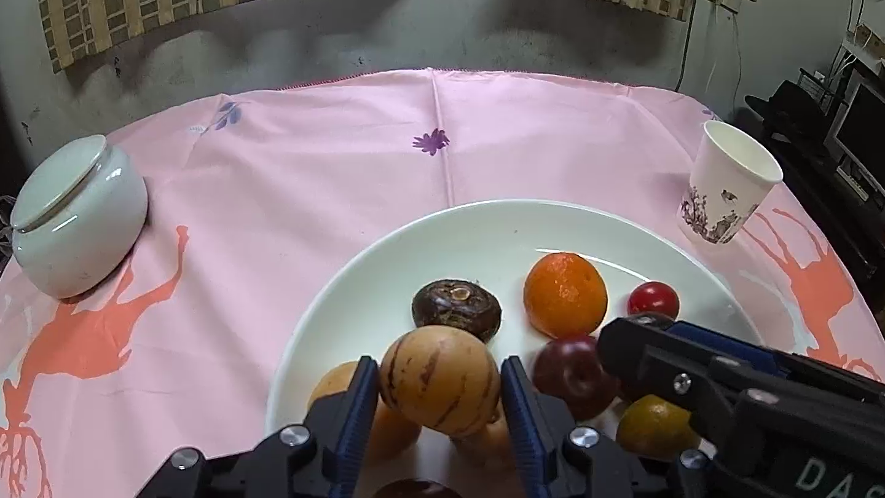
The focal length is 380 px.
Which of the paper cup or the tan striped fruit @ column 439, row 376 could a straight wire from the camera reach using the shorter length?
the tan striped fruit
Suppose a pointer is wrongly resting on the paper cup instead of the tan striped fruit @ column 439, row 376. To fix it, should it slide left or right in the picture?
left
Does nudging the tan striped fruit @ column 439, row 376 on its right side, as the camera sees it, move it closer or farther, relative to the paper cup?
farther
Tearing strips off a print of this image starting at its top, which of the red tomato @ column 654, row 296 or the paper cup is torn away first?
the paper cup
